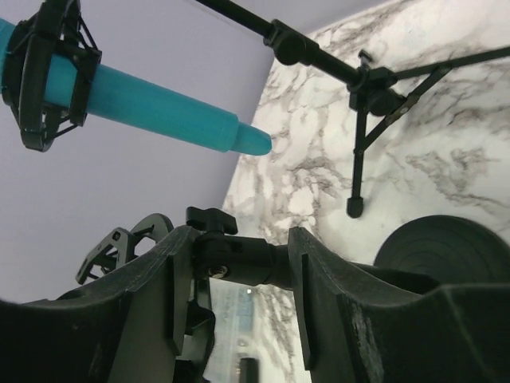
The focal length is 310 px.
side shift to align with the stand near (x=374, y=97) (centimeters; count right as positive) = 10
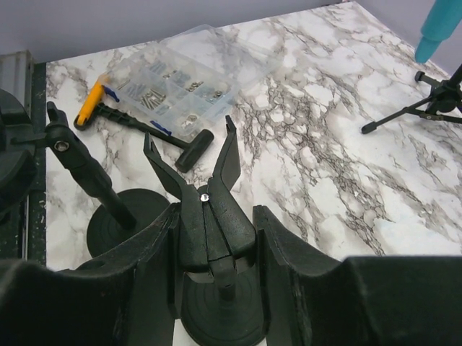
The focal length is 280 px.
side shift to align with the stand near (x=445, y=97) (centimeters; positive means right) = 31
